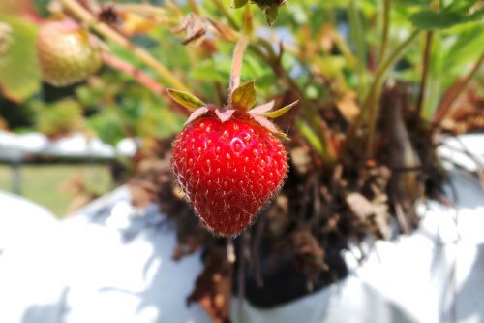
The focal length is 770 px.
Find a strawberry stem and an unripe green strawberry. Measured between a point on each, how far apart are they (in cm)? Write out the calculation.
Strawberry stem: pixel (139, 78), depth ≈ 32.3 cm
Unripe green strawberry: pixel (67, 53), depth ≈ 29.2 cm
Difference across the image ≈ 2.4 cm
Depth difference = 32.3 - 29.2 = 3.1 cm
Distance = √(difference across the image² + depth difference²) = √(2.4² + 3.1²) = 3.9 cm
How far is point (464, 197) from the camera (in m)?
0.267
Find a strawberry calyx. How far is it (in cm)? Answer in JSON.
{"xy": [234, 107], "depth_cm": 20.6}
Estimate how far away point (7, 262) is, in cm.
27.4
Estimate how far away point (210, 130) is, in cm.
20.4
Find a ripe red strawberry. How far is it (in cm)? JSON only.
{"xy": [228, 169], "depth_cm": 20.2}
